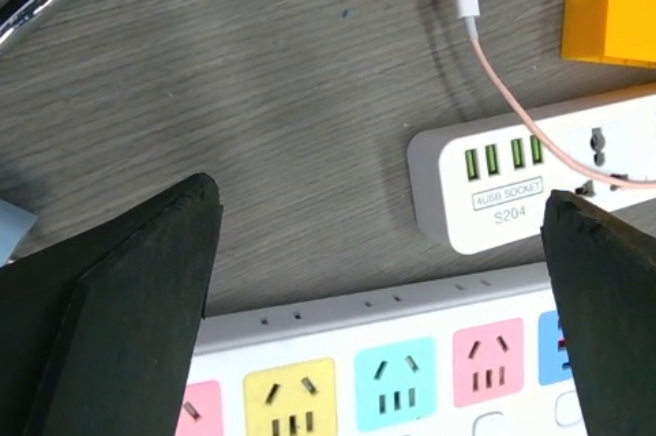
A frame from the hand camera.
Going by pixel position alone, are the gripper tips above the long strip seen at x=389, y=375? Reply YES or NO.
YES
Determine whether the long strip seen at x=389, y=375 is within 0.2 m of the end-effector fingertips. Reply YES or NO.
YES
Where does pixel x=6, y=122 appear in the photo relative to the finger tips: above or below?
above
